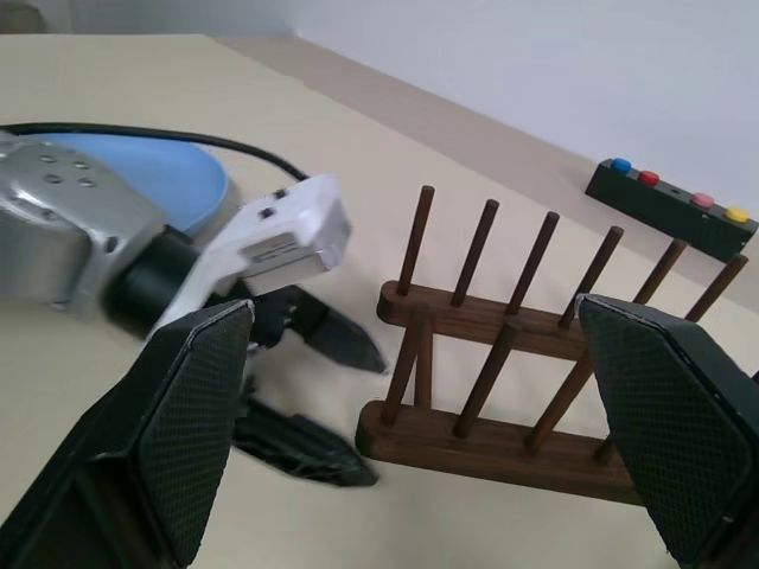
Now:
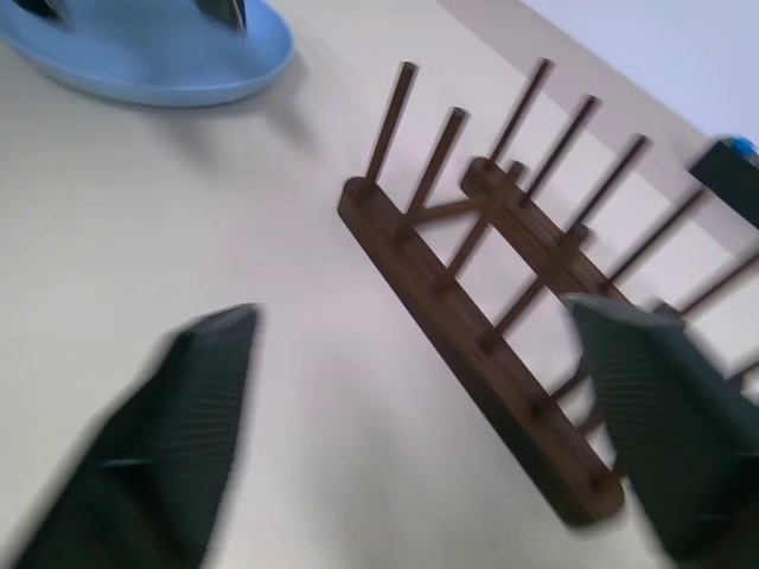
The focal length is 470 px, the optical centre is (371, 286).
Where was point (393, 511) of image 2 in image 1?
out of view
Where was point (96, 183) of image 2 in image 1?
[83, 349]
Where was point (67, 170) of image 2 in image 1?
[51, 345]
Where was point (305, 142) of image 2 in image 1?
hidden
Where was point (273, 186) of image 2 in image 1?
hidden
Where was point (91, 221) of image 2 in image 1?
[89, 386]
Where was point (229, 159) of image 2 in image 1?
hidden
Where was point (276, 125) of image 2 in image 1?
hidden
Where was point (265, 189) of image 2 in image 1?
hidden
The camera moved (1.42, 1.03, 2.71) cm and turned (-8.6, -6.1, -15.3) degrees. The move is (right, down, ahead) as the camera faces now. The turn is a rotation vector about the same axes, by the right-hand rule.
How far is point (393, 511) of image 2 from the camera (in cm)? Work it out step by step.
Same point in image 1: out of view, so can't triangulate
Depth by eye ~ 17.7 cm
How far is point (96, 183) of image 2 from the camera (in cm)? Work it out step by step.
Same point in image 1: (83, 349)
Lens distortion: small
Corrected for the turn = (83, 349) rotated by (8.6, 6.1, 15.3) degrees = (150, 210)
Parallax in x = 150 - 96 = 54 px
Pixels from centre = 150 - 371 = -221 px
Depth = (focal length * move right - pixels from centre * move ahead) / parallax = (470 * 1.42 - (-221) * 2.71) / 54 = (667.4 - (-598.91)) / 54 = 1266.31 / 54 = 23.5 cm
